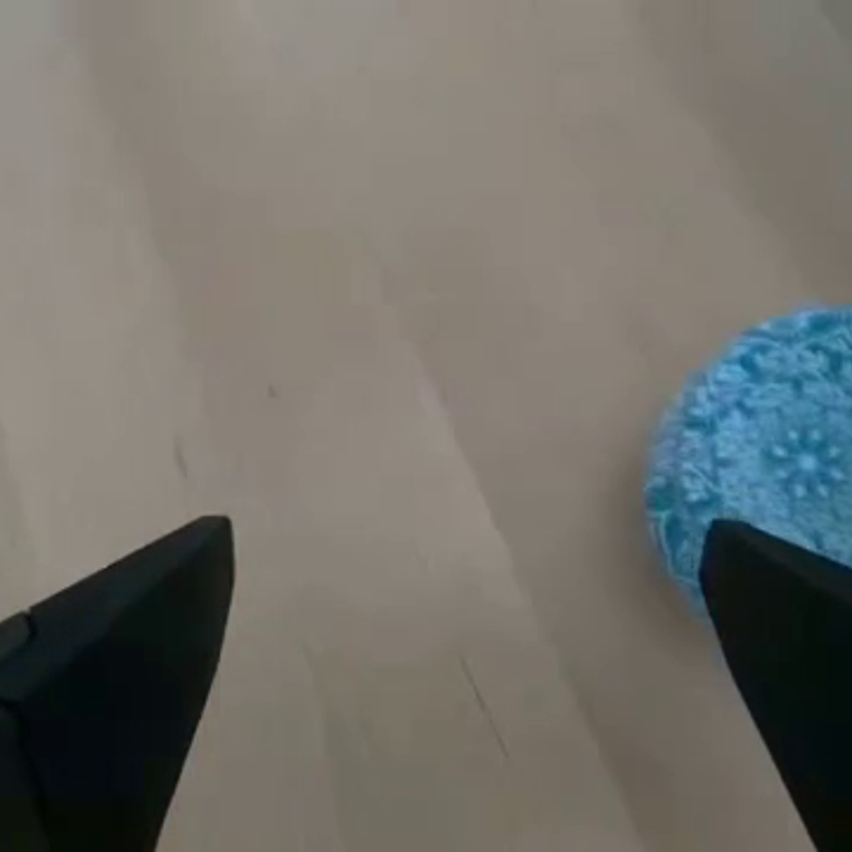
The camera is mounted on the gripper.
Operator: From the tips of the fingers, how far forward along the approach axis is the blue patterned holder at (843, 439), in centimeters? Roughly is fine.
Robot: 3
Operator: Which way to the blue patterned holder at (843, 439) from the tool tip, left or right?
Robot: right
